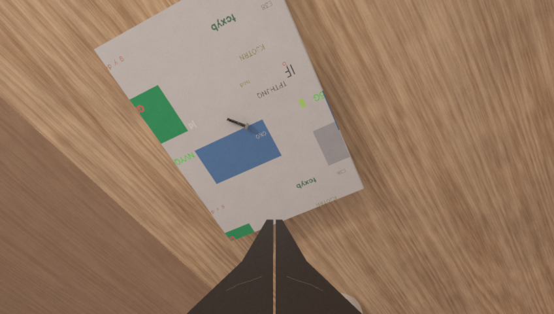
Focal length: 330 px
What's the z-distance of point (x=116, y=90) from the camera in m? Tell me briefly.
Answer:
Roughly 0.287 meters from the viewpoint.
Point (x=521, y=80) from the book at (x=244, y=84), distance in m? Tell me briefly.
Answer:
Around 0.245 meters, point to point.
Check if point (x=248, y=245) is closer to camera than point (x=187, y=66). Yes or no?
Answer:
no
